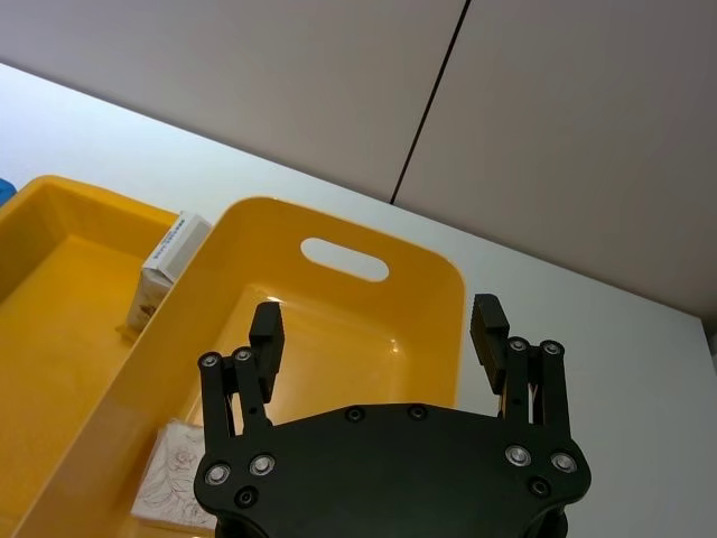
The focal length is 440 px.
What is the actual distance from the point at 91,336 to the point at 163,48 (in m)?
0.35

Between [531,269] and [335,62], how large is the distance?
0.34m

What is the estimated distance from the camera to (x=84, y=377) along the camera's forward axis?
0.35 m

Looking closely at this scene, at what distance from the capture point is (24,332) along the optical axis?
1.172ft

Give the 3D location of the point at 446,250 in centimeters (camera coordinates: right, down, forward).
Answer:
(11.0, -2.2, 56.6)

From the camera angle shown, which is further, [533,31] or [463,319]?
[533,31]

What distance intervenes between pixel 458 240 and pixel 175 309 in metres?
0.39

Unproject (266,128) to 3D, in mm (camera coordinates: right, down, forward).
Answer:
(-121, -178, 562)

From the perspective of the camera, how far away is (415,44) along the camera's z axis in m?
0.43

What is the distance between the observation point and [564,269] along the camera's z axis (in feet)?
1.83

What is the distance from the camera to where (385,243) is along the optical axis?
0.35 metres

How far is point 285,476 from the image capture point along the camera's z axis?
0.11 meters

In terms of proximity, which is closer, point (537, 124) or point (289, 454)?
point (289, 454)

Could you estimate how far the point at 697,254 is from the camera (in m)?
0.54

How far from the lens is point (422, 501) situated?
3.92 inches

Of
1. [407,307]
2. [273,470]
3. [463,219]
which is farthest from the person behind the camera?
[463,219]
